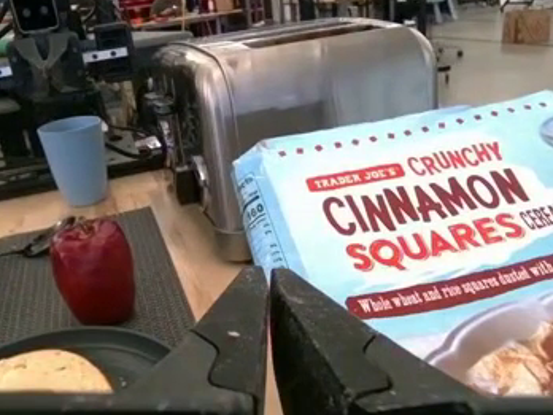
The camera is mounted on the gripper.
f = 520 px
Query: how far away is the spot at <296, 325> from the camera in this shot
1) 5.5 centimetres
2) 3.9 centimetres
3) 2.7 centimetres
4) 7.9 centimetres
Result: 4)
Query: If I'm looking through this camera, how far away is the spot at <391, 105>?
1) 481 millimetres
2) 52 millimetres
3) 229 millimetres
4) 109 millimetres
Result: 1)
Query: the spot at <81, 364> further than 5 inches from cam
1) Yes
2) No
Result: 1)
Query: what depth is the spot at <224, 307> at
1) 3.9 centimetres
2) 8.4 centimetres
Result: 2)
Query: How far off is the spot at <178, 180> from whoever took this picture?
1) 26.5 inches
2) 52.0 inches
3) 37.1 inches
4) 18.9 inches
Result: 4)
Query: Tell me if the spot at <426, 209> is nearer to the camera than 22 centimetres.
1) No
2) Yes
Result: 1)
